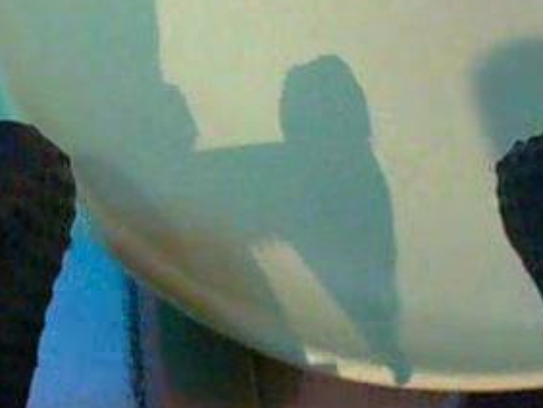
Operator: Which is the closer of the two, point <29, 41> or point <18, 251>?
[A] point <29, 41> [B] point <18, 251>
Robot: B
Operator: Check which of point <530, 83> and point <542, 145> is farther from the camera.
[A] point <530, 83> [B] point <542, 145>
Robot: A
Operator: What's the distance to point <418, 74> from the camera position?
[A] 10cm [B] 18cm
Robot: B
